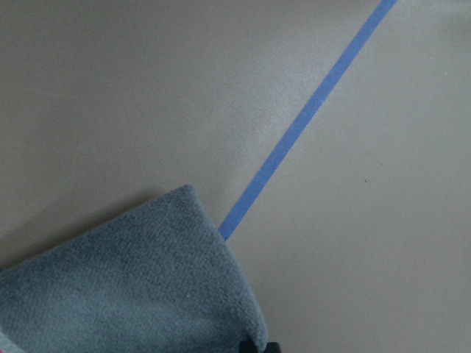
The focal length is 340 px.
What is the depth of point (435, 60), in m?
0.297
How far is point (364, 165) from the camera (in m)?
0.269
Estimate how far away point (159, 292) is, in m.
0.165
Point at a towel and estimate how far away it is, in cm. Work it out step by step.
Location: (132, 294)
Edge pixels: (8, 269), (240, 269)
Span in pixels = 240 - 8 = 232 px
Physical span ~ 11.2 cm
Depth = focal length * physical span / span in pixels = 340 * 11.2 / 232 = 16.4 cm
